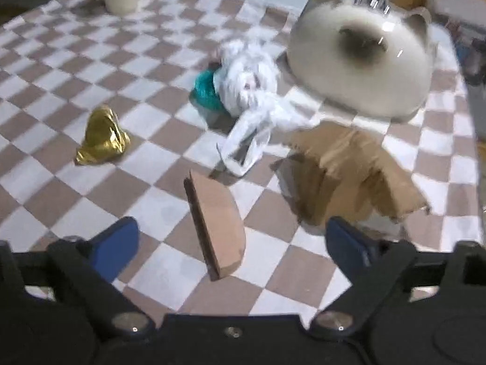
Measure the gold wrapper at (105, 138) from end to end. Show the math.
True size: about 4.5 cm
Edge pixels: (97, 163), (115, 114)
Size in pixels = sqrt((115 - 97)^2 + (163 - 114)^2) = 52 px
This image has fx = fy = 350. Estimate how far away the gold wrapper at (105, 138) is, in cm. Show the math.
Distance = focal length * true size / size in pixels = 350 * 4.5 / 52 = 30.3 cm
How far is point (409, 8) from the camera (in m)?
1.134
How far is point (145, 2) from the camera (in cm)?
55.6
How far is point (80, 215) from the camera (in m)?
0.242
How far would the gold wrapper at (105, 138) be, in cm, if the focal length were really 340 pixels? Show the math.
Distance = focal length * true size / size in pixels = 340 * 4.5 / 52 = 29.4 cm
